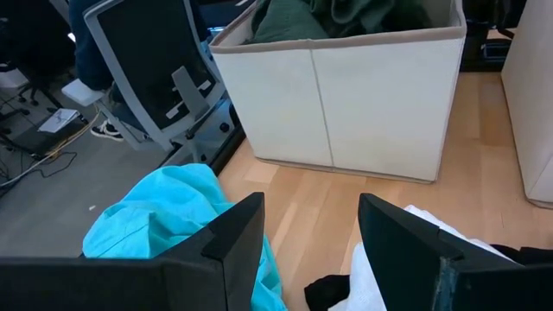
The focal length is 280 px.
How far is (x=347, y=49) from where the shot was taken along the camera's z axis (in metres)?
0.285

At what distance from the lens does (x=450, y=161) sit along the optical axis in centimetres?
39.4

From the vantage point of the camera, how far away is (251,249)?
0.083m

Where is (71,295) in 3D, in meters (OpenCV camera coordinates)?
(-0.027, 0.018, 0.036)

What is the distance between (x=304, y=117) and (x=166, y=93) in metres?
1.146

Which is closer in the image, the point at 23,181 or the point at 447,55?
the point at 447,55

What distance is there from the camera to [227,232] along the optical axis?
2.82 inches

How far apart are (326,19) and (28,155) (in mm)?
3346

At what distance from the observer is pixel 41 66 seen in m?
3.322

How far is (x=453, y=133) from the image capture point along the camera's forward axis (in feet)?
1.415

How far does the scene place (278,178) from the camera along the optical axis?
1.477 feet

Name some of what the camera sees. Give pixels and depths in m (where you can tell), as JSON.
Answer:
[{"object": "teal garment", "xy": [164, 215]}, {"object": "dark green garment", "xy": [346, 17], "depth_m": 0.339}]

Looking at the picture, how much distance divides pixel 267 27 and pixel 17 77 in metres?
4.568

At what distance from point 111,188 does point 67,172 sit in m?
0.639

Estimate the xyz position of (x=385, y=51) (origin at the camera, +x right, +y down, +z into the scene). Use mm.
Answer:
(104, -105, 271)

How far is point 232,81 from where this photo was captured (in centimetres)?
37.7

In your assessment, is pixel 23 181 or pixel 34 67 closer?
pixel 23 181

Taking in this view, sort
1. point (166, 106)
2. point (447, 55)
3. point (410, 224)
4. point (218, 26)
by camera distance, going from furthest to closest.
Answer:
1. point (218, 26)
2. point (166, 106)
3. point (447, 55)
4. point (410, 224)
